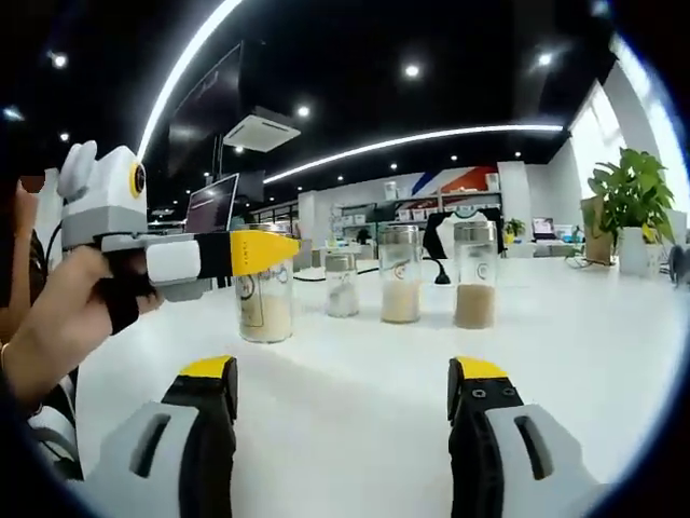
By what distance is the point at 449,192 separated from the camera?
15.202 ft

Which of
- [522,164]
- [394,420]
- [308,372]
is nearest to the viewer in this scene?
[394,420]

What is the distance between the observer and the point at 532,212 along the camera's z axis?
343.6cm

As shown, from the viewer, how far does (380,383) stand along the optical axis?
15.1 cm

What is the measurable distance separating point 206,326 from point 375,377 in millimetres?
253

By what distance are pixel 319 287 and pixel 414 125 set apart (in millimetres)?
3979

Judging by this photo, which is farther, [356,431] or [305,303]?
[305,303]

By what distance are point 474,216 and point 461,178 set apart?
14.453ft

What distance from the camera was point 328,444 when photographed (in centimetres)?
9.3

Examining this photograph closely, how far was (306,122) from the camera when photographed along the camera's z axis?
324.7 centimetres

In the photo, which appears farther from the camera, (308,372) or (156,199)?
(156,199)

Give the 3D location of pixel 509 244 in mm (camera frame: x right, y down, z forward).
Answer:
(2053, -173, 2239)

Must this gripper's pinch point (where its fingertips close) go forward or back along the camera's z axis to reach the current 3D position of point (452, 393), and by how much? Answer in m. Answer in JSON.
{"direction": "back", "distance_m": 0.044}

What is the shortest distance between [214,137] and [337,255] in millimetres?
646

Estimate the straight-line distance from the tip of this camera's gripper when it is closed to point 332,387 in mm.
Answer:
50

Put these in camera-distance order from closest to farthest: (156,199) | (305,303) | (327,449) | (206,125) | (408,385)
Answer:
(327,449), (408,385), (305,303), (206,125), (156,199)

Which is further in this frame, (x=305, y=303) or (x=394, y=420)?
(x=305, y=303)

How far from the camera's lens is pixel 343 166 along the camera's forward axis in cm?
539.9

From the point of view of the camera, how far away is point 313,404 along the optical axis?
131 millimetres

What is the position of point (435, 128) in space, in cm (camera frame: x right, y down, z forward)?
(171.1, -239.1, 345.0)

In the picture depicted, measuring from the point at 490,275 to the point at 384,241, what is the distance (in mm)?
134

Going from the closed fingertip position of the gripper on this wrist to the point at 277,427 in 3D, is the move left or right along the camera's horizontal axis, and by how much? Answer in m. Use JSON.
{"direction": "left", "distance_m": 0.050}

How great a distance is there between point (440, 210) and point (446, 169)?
113.2 cm

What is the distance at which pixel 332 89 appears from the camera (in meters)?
2.433

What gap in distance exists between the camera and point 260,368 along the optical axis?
17.8 centimetres

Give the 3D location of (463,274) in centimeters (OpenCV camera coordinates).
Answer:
(13.7, 1.8, 23.2)

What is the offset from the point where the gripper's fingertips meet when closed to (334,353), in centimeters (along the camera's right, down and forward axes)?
(-1.9, 3.7, 8.0)
